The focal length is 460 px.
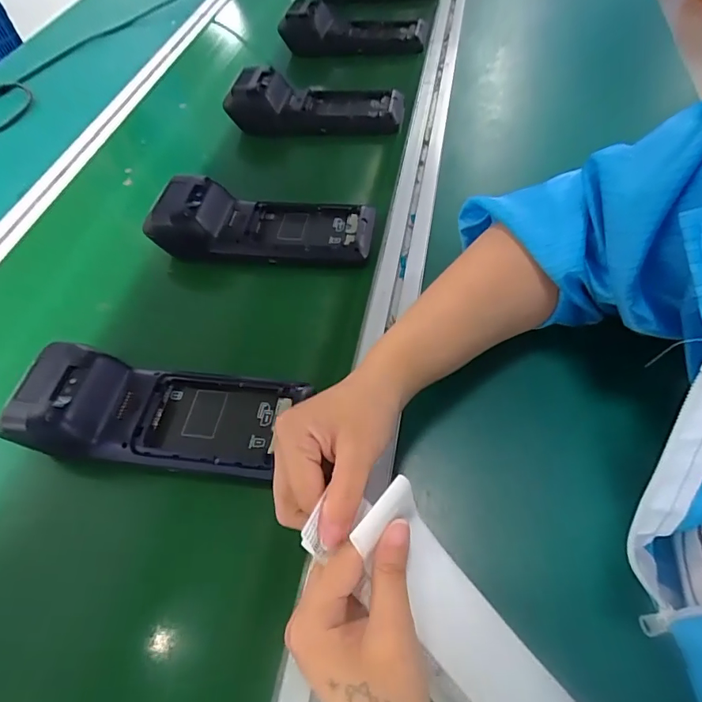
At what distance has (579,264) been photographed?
30.6 centimetres

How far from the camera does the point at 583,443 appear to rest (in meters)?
0.33

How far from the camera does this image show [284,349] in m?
0.51

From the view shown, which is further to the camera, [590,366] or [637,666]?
[590,366]

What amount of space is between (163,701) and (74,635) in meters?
0.16

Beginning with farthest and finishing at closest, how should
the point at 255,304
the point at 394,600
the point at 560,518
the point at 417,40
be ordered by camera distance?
1. the point at 417,40
2. the point at 255,304
3. the point at 560,518
4. the point at 394,600

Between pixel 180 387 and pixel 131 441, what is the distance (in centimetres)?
5.4

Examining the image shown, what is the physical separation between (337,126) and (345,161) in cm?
6.3

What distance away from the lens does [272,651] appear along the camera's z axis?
72.6cm

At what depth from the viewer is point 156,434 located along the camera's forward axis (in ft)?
1.14

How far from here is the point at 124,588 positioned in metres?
0.70

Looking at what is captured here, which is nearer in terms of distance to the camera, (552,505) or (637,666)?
(637,666)

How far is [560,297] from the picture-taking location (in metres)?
0.34

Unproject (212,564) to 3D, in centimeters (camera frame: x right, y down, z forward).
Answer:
(-23.1, 35.5, 76.4)

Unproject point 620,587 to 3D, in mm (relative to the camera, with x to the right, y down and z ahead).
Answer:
(164, 144, 278)

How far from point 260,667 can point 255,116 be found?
79.3cm

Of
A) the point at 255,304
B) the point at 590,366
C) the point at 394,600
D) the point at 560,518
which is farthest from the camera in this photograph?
the point at 255,304

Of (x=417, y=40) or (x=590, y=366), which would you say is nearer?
(x=590, y=366)

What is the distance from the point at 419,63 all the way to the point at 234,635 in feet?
3.04

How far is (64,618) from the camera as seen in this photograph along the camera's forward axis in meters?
0.66

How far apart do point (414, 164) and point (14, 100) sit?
0.56 meters

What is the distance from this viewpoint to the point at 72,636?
649 millimetres

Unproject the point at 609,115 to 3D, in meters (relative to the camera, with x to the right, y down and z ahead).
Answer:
(0.664, -0.605, 1.176)
